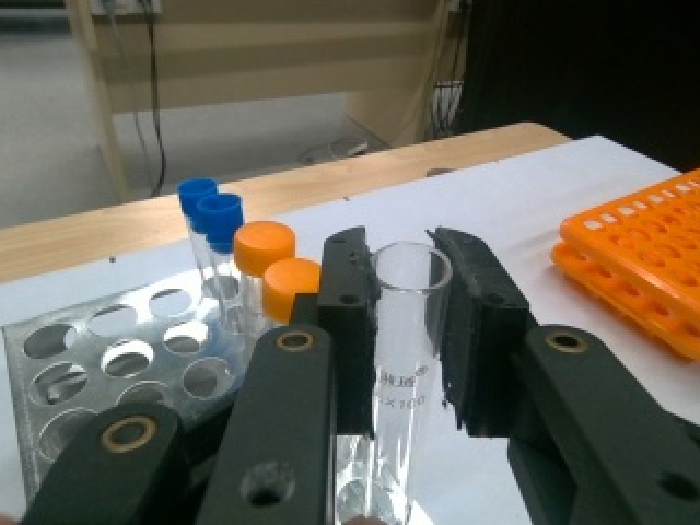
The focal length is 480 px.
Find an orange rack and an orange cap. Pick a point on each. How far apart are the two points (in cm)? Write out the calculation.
Orange rack: at (692, 252), depth ≈ 32.8 cm
Orange cap: at (263, 241), depth ≈ 15.8 cm
Difference in the image plane ≈ 26.7 cm
Depth difference = 32.8 - 15.8 = 17.0 cm
Distance = √(difference in the image plane² + depth difference²) = √(26.7² + 17.0²) = 31.7 cm
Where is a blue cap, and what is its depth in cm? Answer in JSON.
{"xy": [195, 189], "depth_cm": 19.6}
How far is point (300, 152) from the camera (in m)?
2.035
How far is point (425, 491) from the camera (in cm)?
22.7
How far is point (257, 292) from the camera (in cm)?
16.2
